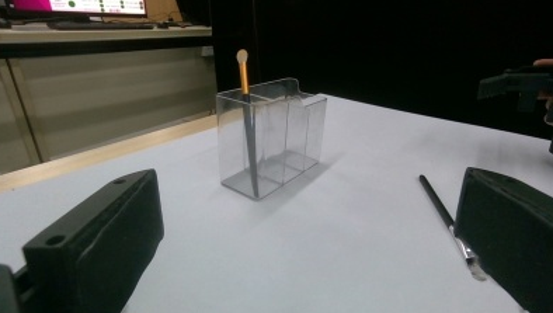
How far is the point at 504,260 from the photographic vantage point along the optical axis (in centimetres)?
6.7

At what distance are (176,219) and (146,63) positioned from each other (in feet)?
4.92

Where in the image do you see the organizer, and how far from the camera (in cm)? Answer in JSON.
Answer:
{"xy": [272, 135], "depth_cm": 29.5}

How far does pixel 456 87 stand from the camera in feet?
3.66

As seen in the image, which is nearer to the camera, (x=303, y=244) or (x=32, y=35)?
(x=303, y=244)

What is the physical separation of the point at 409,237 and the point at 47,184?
37.0cm

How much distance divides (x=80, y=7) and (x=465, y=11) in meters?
1.67

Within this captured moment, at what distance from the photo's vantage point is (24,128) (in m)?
1.21

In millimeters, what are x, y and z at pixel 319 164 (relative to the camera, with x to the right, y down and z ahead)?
(55, 11, 393)

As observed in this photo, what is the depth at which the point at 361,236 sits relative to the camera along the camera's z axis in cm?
26.8

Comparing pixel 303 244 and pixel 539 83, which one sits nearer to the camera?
pixel 303 244

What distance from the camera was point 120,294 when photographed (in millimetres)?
64

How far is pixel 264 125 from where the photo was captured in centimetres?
28.0

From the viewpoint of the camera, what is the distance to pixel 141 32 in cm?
143.5

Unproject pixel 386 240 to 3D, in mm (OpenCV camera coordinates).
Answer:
(97, 74, 265)

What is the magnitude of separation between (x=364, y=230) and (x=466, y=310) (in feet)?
0.31

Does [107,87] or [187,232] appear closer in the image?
[187,232]

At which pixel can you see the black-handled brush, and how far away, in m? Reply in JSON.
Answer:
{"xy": [445, 216], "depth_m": 0.293}

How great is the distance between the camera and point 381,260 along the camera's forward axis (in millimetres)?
243
